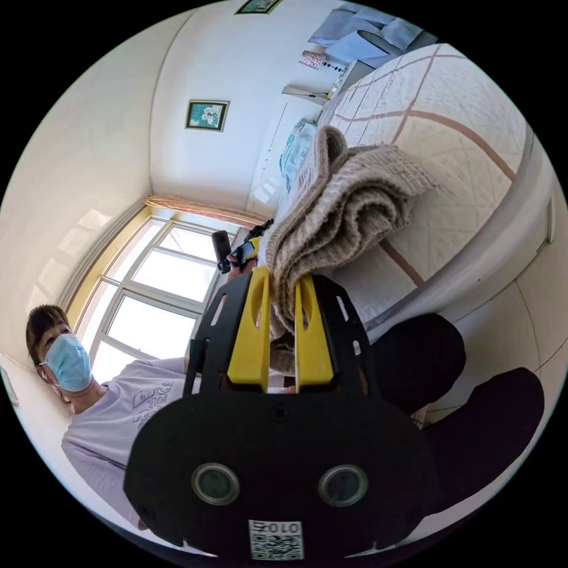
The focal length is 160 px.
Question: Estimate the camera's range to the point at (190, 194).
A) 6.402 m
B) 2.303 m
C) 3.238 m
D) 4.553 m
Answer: B) 2.303 m

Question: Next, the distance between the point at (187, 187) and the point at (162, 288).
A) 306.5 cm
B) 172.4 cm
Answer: B) 172.4 cm

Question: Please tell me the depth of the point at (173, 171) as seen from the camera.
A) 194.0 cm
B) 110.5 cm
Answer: A) 194.0 cm

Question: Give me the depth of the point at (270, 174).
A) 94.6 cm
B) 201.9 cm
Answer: B) 201.9 cm

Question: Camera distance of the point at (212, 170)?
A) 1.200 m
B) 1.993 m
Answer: B) 1.993 m

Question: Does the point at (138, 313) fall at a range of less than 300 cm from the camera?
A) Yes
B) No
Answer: A) Yes

